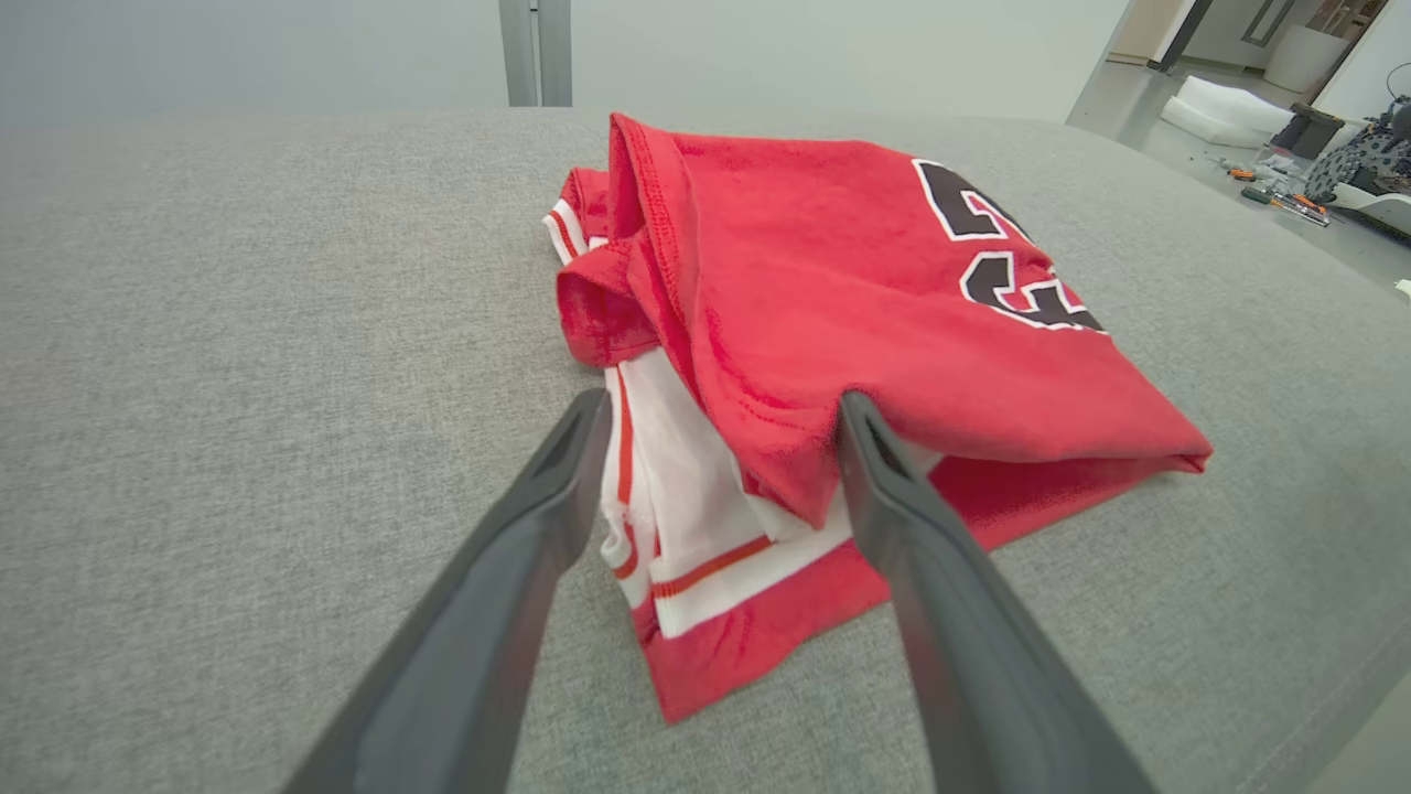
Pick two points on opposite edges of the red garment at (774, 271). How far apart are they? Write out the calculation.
Actual size ≈ 20.2 cm
Edges: (610, 141), (1076, 511)
Size in the image = √((1076 − 610)² + (511 − 141)²) = 595 px
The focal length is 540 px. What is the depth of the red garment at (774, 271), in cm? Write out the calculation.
Distance from the camera = focal length × actual size / size in the image = 540 × 20.2 / 595 = 18.3 cm
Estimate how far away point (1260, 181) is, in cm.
196.6
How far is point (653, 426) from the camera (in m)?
0.155
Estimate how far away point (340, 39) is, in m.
0.537
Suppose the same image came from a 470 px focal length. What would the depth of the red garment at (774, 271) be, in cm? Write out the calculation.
Distance from the camera = focal length × actual size / size in the image = 470 × 20.2 / 595 = 16.0 cm
